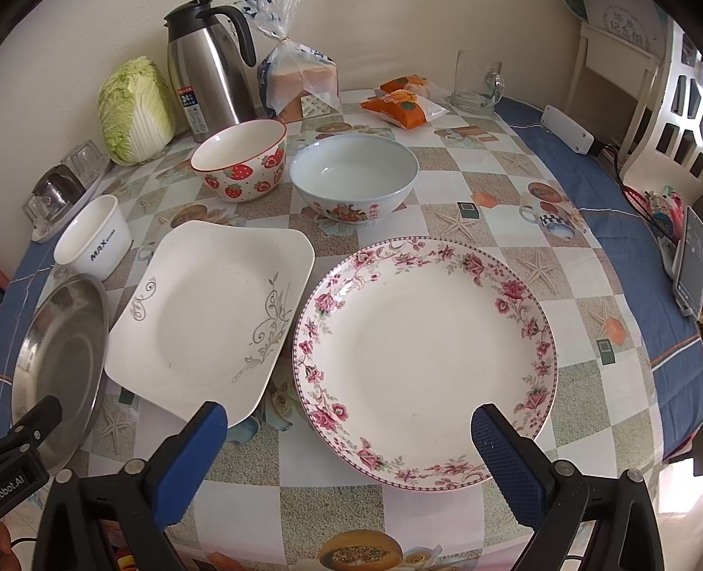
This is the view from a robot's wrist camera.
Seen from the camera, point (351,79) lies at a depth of 50.0 cm.
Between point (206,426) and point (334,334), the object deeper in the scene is point (334,334).
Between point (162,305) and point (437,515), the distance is 28.6 cm.
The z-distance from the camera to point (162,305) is 23.6 cm.
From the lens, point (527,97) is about 48.9 cm away.
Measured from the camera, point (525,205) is 29.4 cm away.
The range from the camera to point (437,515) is 13.9 cm.
